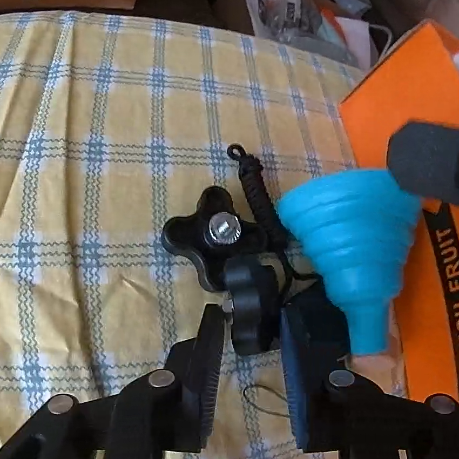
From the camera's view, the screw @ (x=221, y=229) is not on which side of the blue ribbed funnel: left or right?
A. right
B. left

A

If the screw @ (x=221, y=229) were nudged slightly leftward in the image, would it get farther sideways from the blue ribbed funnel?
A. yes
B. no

A

